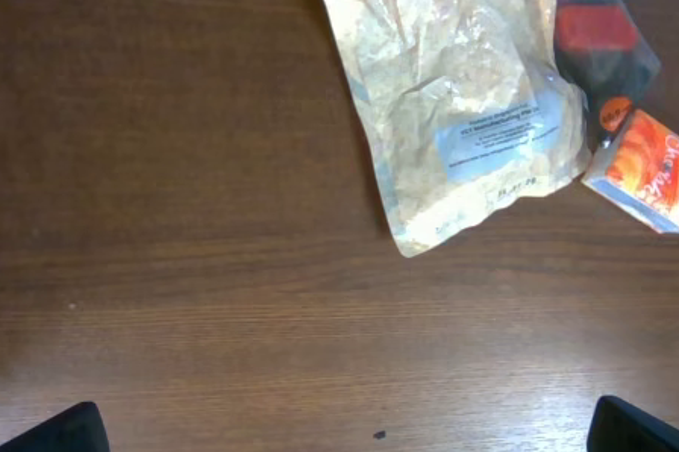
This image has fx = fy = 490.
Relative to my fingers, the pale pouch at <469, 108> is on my right.
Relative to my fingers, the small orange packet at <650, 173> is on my right.
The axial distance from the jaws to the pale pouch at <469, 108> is 22.2 cm.
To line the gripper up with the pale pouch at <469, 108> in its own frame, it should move 6.8 cm right and 2.2 cm up.
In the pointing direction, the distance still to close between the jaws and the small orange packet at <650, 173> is 23.0 cm.
